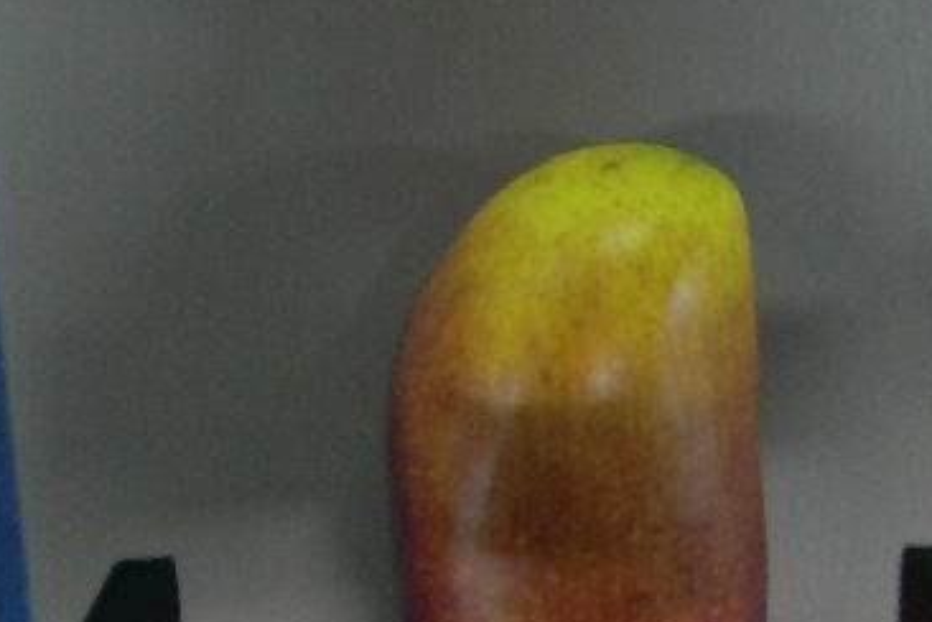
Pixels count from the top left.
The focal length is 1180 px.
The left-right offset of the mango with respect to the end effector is 0.008 m to the right.
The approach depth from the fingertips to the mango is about 0.018 m.
